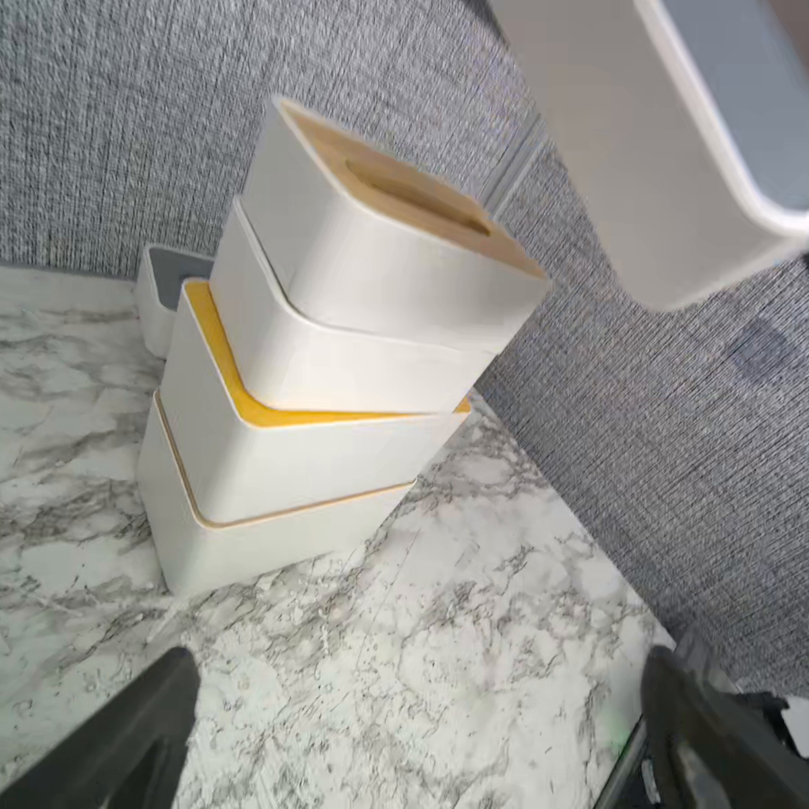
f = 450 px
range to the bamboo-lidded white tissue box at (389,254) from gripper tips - 6.8 inches.
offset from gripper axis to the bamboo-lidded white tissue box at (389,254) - Left 0.4 inches and up 2.1 inches.
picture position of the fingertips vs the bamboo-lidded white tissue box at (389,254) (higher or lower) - Lower.
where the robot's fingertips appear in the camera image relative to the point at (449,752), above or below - Above.
